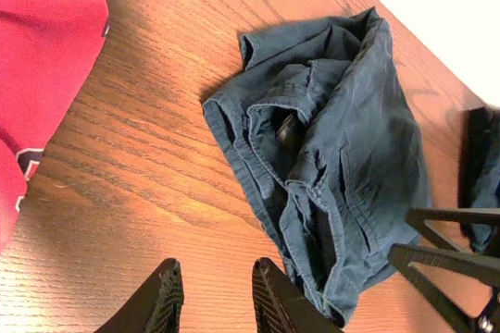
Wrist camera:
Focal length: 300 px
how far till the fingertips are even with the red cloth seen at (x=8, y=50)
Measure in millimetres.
110 millimetres ahead.
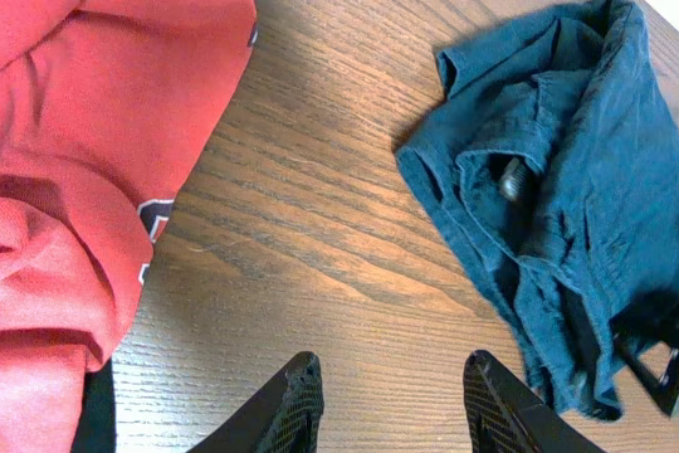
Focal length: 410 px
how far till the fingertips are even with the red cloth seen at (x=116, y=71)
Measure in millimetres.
109 millimetres ahead.
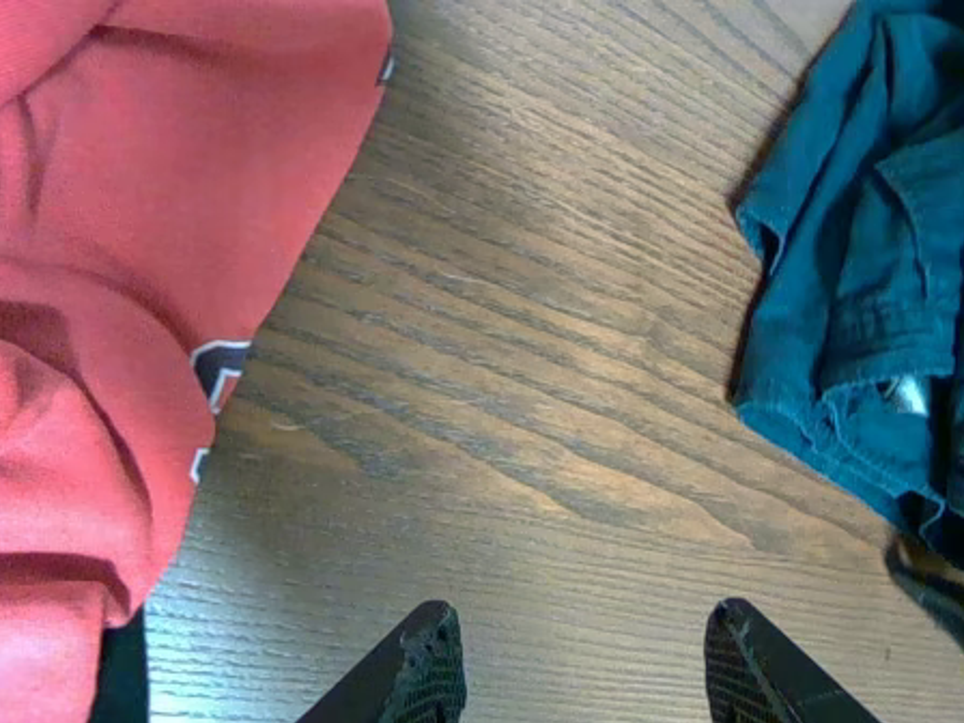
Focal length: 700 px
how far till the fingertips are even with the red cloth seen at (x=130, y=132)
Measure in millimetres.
107 millimetres ahead.
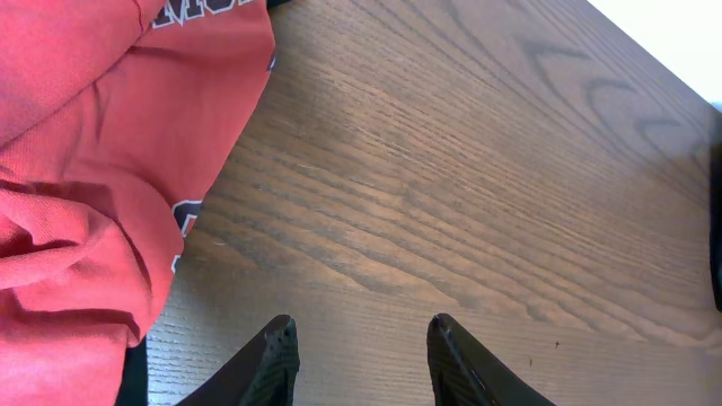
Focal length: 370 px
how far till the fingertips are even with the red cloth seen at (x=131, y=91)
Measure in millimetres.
107 millimetres ahead.
